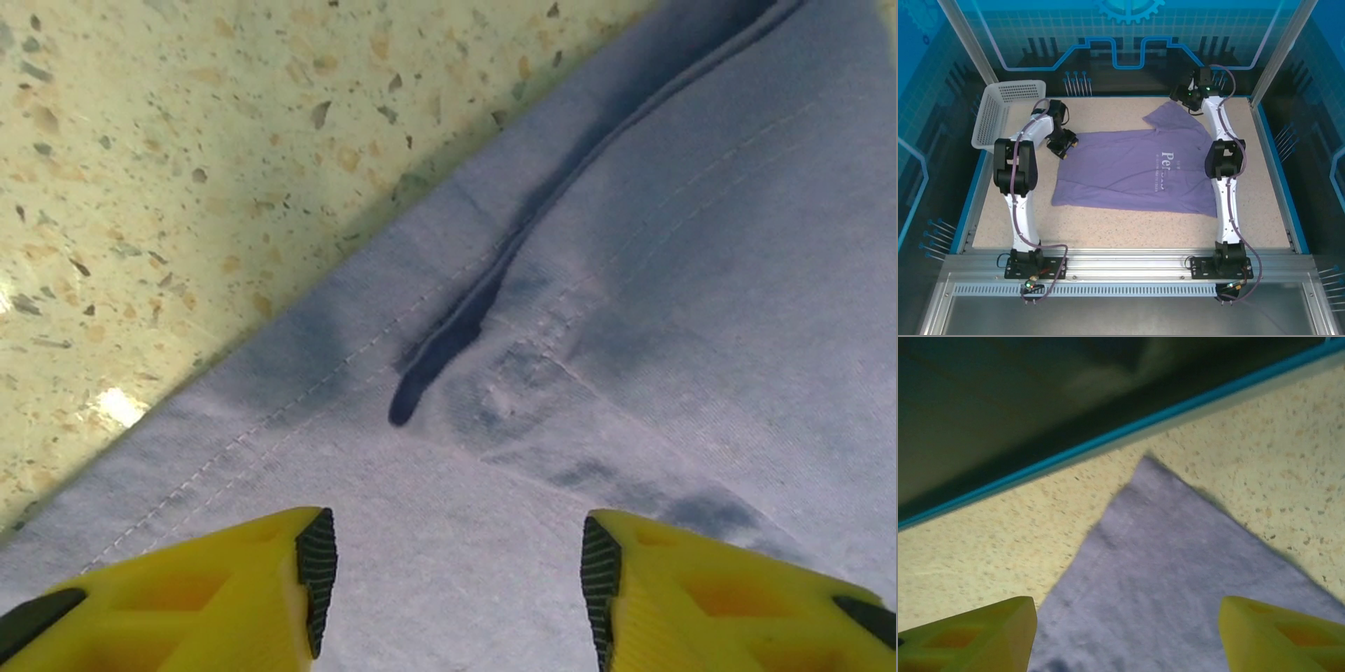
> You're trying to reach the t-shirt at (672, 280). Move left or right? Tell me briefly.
Right.
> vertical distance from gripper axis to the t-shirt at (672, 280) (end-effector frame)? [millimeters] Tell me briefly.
Looks like 33 mm up.
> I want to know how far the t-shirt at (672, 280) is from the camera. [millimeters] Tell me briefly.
Looks like 109 mm.
